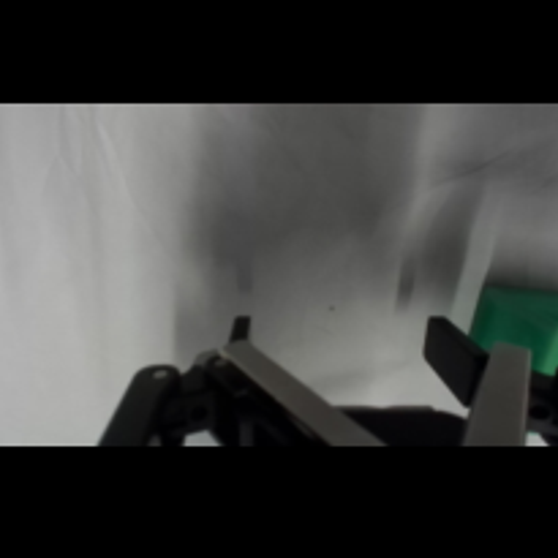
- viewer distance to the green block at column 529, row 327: 15.5 centimetres
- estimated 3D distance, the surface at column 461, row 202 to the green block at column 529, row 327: 6.9 centimetres
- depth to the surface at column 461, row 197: 17.3 centimetres
